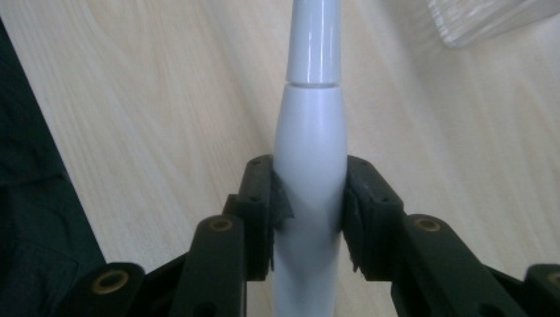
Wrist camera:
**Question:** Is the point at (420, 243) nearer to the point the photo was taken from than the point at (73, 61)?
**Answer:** Yes

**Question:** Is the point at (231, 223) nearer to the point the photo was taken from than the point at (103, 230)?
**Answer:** Yes

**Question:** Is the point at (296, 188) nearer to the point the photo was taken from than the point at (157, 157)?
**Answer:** Yes

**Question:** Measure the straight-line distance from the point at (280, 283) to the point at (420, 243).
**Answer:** 53 millimetres

